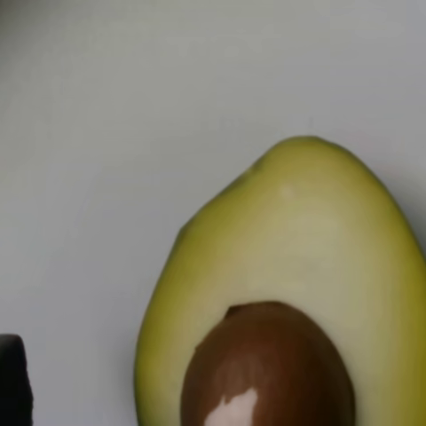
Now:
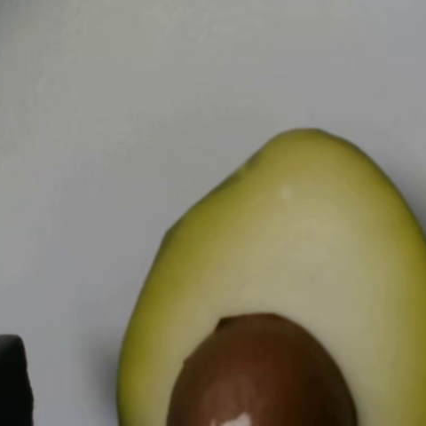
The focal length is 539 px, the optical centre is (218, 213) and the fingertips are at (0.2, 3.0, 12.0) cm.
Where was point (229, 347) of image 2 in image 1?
[237, 330]
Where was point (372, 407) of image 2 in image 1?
[368, 389]
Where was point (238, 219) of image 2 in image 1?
[243, 216]
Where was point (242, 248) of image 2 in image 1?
[248, 243]
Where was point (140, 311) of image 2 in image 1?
[156, 303]
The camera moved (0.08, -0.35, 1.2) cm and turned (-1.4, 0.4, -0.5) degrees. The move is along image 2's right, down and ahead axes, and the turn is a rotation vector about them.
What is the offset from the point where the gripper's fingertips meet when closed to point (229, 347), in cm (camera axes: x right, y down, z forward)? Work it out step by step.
In image 1: (237, 330)
Lens distortion: small
Corrected for the turn = (237, 330) rotated by (1.4, -0.4, 0.5) degrees = (232, 316)
Parallax in y = 316 − 347 = -31 px
Pixels from centre = 316 − 213 = 103 px
Depth = (focal length × move down − pixels from centre × move ahead) / parallax = (539 × (-0.35) − 103 × 1.2) / (-31) = (-188.65 − 123.6) / (-31) = -312.25 / (-31) = 10.1 cm
Right of the camera = (x − centre x) × depth / focal length = (229 − 218) × 10.1 / 539 = 0.2 cm
Down from the camera = (y − centre y) × depth / focal length = (347 − 213) × 10.1 / 539 = 2.5 cm
Offset = (right, down, depth) − fingertips = (0.2, 2.5, 10.1) − (0.2, 3.0, 12.0) = (0.0, -0.5, -1.9) cm
Would closing now pinch that exact spot? maybe
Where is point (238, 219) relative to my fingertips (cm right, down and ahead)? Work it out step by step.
In image 1: (243, 216)
Lens distortion: small
Corrected for the turn = (243, 216) rotated by (1.4, -0.4, 0.5) degrees = (239, 203)
Parallax in y = 203 − 219 = -16 px
Pixels from centre = 203 − 213 = -10 px
Depth = (focal length × move down − pixels from centre × move ahead) / parallax = (539 × (-0.35) − (-10) × 1.2) / (-16) = (-188.65 − (-12)) / (-16) = -176.65 / (-16) = 11.0 cm
Right of the camera = (x − centre x) × depth / focal length = (238 − 218) × 11.0 / 539 = 0.4 cm
Down from the camera = (y − centre y) × depth / focal length = (219 − 213) × 11.0 / 539 = 0.1 cm
Offset = (right, down, depth) − fingertips = (0.4, 0.1, 11.0) − (0.2, 3.0, 12.0) = (0.2, -2.9, -1.0) cm
Would closing now pinch that exact spot? no
